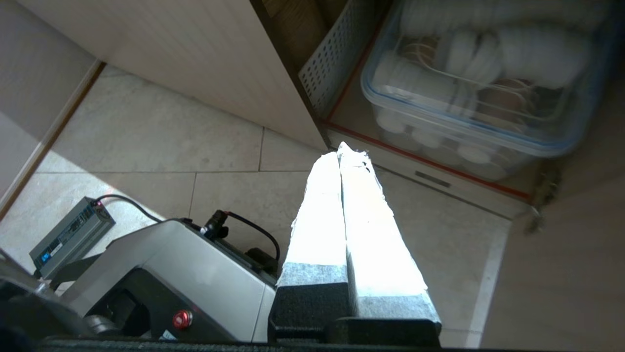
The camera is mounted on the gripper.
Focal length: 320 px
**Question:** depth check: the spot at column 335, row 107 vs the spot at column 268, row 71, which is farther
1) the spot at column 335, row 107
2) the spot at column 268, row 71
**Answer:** 1) the spot at column 335, row 107

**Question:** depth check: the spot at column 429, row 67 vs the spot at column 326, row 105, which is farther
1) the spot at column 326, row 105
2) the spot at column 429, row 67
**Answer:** 1) the spot at column 326, row 105

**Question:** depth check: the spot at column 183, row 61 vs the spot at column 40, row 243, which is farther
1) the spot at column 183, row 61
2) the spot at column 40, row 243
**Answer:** 2) the spot at column 40, row 243

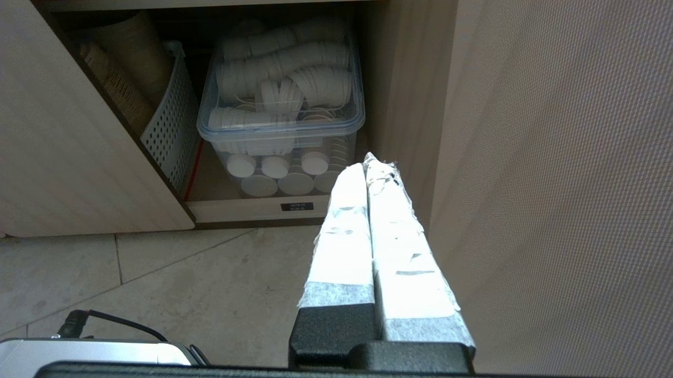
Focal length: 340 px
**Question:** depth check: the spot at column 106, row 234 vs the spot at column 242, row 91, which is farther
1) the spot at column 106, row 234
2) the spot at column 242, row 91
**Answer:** 1) the spot at column 106, row 234

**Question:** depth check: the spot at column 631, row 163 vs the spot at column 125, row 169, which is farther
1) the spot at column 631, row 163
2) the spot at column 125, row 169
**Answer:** 2) the spot at column 125, row 169

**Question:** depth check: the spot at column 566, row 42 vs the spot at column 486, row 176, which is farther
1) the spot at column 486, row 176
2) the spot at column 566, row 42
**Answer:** 1) the spot at column 486, row 176

